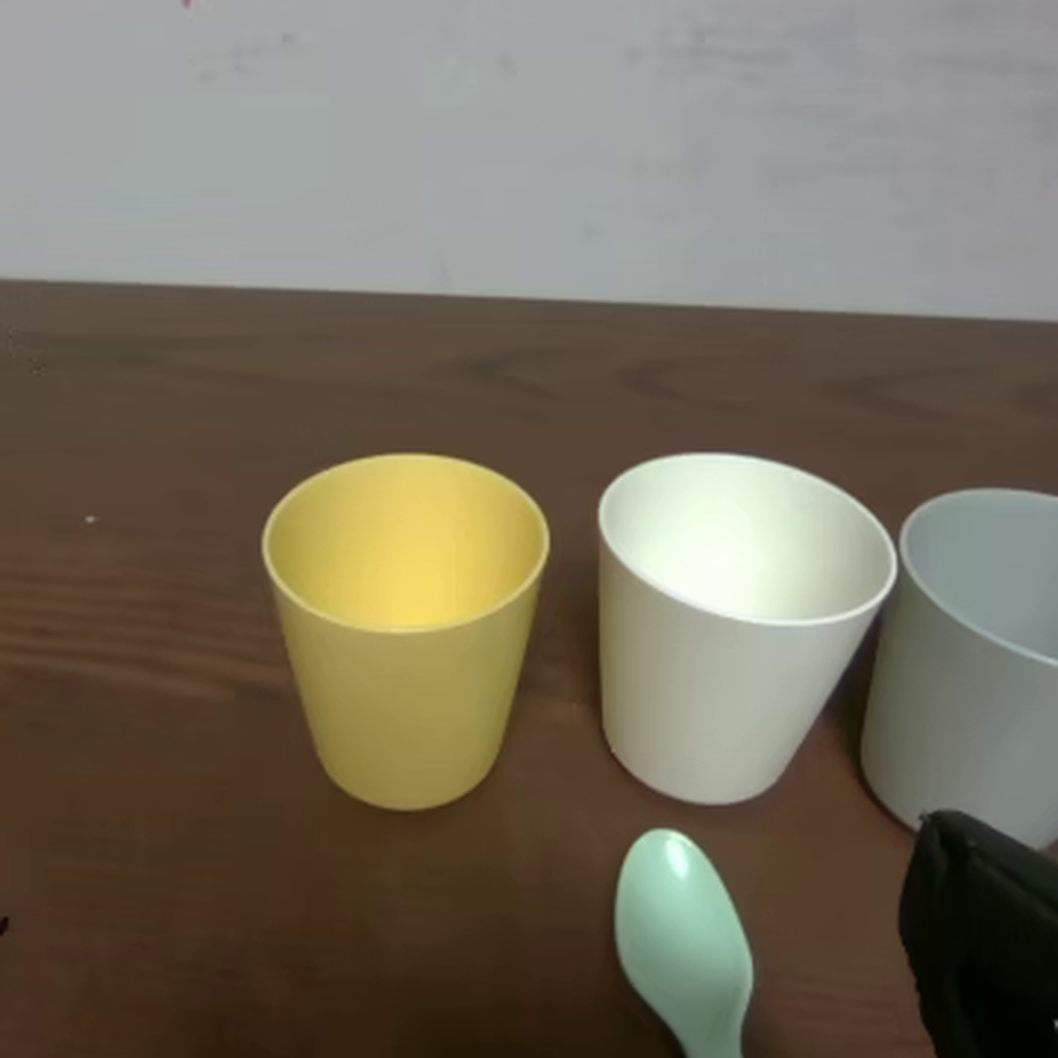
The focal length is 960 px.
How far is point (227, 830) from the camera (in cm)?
27.7
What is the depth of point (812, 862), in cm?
26.8
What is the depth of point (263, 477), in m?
0.427
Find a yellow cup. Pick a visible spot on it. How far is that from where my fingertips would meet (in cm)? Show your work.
Where the fingertips would meet: pixel (419, 869), depth ≈ 9.5 cm
Yellow cup: pixel (407, 533), depth ≈ 29.3 cm
Ahead = object depth − fingertip depth = 29.3 − 9.5 = 19.8 cm
Right of the fingertips ≈ -0.6 cm
Down from the fingertips ≈ -3.3 cm
Distance = √(ahead² + right² + down²) = √(19.8² + (-0.6)² + (-3.3)²) = 20.1 cm
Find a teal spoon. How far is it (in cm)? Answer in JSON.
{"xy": [689, 965], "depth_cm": 23.4}
